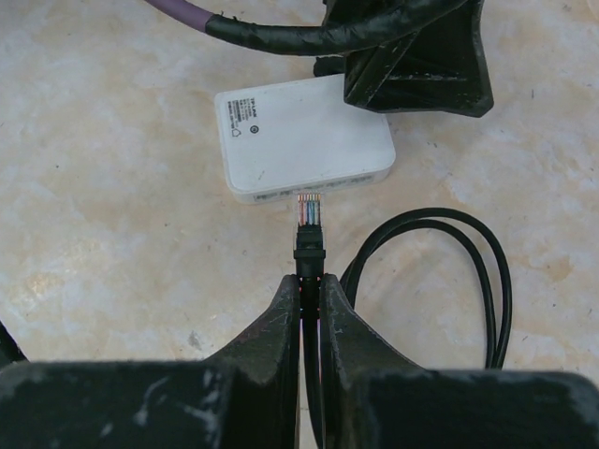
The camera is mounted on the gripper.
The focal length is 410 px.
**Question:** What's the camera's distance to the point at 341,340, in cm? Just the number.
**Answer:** 8.6

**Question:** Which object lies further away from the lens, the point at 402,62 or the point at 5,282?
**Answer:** point at 5,282

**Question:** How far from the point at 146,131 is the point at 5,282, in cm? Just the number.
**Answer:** 12.4

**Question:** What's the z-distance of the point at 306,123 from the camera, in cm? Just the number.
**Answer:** 25.0

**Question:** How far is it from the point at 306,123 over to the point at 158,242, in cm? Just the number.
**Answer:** 11.8

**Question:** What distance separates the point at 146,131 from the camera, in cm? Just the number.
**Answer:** 27.5

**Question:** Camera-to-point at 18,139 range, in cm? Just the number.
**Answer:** 27.5

